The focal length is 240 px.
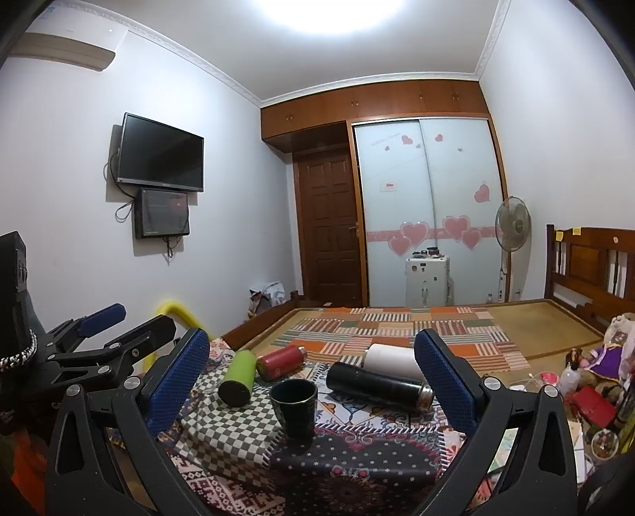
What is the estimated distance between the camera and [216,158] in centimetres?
184.6

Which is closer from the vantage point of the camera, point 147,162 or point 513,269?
point 147,162

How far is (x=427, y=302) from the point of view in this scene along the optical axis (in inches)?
72.83

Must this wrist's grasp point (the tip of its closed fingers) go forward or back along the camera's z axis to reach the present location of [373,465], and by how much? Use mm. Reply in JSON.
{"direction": "forward", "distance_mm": 117}

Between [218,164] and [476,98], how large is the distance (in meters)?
2.667

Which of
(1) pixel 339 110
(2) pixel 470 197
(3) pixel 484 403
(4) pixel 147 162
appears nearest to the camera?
(3) pixel 484 403

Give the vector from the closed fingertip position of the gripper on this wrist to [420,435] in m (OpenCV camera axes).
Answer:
(0.173, 0.237, 0.160)

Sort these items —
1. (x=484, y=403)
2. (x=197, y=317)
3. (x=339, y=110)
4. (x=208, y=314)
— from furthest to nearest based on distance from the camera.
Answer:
(x=339, y=110), (x=208, y=314), (x=197, y=317), (x=484, y=403)

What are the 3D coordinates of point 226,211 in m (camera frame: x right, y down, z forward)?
(-0.727, -0.446, 2.013)

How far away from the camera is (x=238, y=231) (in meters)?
2.182

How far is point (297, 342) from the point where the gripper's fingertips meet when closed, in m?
1.106

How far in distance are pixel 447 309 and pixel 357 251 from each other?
67.64 inches

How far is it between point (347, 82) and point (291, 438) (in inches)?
113.30

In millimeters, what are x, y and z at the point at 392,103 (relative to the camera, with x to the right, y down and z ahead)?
(835, -1633, 2015)

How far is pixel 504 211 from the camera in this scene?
140.2 centimetres

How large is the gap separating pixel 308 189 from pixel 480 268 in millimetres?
2286

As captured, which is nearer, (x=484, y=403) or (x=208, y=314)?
(x=484, y=403)

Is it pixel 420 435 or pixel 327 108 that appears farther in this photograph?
pixel 327 108

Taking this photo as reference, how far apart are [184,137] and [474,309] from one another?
88.26 inches

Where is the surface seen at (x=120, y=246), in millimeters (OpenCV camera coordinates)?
(-1057, -92, 1065)

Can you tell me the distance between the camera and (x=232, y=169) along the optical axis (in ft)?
6.813

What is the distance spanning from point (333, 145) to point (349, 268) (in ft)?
5.262

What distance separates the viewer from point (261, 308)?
2.220 meters

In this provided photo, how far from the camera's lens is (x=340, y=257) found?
3090 millimetres

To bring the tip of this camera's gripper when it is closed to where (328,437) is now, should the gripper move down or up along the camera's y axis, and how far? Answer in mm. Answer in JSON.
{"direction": "down", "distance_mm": 243}

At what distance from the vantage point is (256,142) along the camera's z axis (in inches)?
97.61

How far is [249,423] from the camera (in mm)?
364
